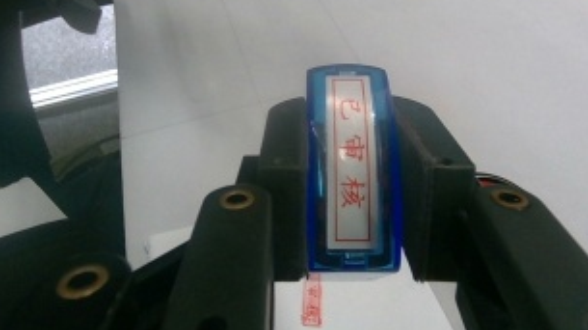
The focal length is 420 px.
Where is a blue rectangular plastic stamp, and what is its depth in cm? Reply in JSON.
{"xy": [353, 195], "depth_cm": 8.8}
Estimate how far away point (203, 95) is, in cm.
34.0
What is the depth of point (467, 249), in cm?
7.5
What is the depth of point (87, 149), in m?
1.21
